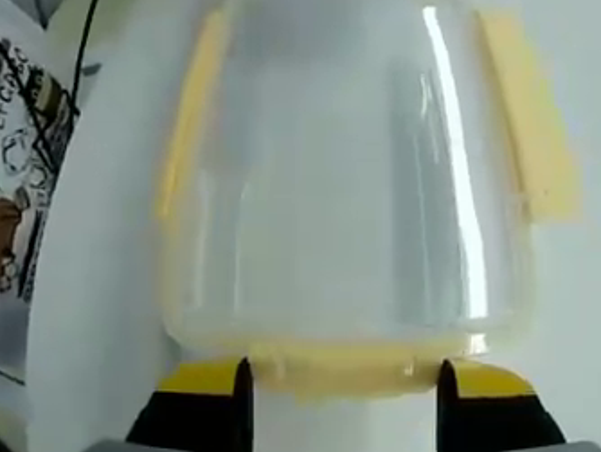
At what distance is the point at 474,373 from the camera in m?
0.091

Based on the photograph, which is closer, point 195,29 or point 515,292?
point 515,292

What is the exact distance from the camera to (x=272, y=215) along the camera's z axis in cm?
20.6

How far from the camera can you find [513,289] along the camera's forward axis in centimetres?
18.6

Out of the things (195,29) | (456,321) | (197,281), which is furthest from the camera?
(195,29)

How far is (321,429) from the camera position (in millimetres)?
177

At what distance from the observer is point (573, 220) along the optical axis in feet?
0.648

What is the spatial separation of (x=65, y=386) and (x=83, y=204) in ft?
0.408

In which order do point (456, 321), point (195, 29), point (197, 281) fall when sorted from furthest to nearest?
point (195, 29) → point (197, 281) → point (456, 321)

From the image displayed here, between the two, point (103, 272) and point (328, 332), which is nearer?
point (328, 332)

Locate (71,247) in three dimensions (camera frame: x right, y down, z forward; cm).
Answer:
(-15.9, 1.7, 22.8)

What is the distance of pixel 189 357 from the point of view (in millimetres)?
195

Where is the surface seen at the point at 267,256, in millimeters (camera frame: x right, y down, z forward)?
(-18, 16, 202)

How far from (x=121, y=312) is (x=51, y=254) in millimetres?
77

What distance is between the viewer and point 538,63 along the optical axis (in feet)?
0.794

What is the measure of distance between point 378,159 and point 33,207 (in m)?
0.289

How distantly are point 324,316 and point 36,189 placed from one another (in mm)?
274

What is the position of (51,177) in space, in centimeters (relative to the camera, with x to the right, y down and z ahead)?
(-22.8, -3.9, 29.0)

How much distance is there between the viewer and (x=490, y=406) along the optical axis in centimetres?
7.6

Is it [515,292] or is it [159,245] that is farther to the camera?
[159,245]

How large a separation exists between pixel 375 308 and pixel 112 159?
0.672 feet

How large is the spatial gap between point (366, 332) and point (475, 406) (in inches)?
3.91

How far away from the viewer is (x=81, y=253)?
8.89 inches
